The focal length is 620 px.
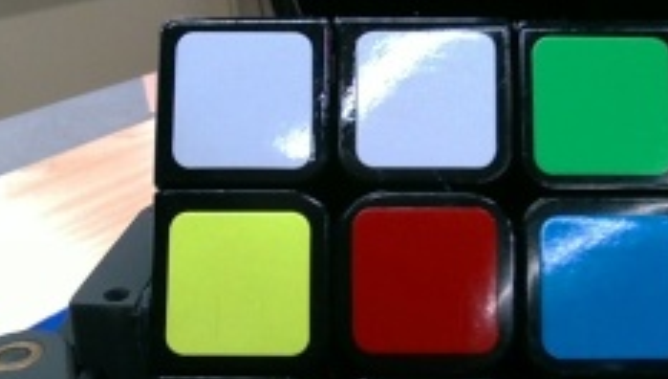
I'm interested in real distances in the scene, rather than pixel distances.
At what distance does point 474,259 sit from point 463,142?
1.3 centimetres

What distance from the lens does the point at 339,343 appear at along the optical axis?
0.070 meters

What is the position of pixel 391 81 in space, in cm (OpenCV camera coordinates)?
(0.6, -1.2, 7.1)

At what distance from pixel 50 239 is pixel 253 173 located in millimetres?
349

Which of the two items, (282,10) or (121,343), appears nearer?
(121,343)

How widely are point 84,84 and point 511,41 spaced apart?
5.704 ft

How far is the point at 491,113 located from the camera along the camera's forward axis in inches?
2.75

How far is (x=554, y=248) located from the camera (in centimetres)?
6.9

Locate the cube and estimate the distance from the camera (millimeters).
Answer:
(422, 285), 69 millimeters

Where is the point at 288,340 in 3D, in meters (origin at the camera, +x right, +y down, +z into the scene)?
(-0.005, 0.017, 0.070)

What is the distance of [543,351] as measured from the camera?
0.068m

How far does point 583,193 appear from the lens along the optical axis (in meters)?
0.069

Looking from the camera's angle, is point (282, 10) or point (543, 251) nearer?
point (543, 251)

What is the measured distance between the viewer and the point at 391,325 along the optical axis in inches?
2.74

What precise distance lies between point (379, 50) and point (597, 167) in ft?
0.091

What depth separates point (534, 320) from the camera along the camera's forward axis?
0.068 metres

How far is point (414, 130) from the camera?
0.070 m
